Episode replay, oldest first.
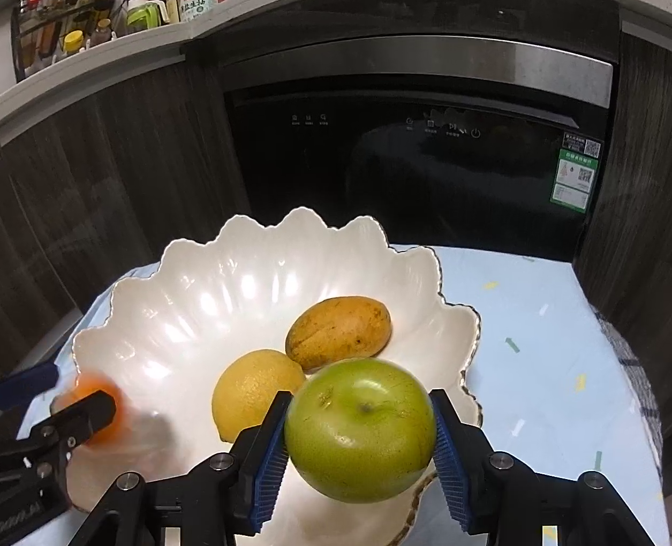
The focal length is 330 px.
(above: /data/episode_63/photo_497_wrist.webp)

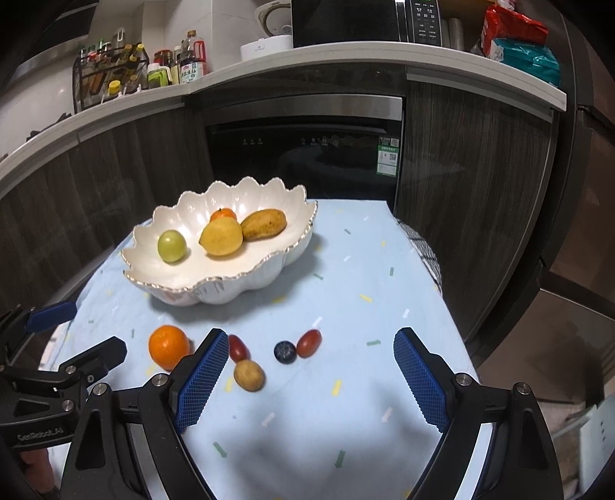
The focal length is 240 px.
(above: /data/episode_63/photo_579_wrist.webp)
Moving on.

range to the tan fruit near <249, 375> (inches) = 7.0
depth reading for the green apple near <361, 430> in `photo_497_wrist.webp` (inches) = 3.0
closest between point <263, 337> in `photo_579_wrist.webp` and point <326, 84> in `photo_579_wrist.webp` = point <263, 337> in `photo_579_wrist.webp`
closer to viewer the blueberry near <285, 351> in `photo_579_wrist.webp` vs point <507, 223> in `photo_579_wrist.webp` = blueberry near <285, 351> in `photo_579_wrist.webp`
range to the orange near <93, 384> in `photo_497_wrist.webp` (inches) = 5.8
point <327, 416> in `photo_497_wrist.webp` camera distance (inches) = 3.2
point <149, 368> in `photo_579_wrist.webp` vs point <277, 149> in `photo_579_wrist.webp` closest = point <149, 368> in `photo_579_wrist.webp`
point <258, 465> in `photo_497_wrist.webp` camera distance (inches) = 2.7
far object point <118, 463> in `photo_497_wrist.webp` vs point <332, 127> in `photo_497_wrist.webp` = point <332, 127> in `photo_497_wrist.webp`
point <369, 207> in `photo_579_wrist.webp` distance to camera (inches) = 16.8
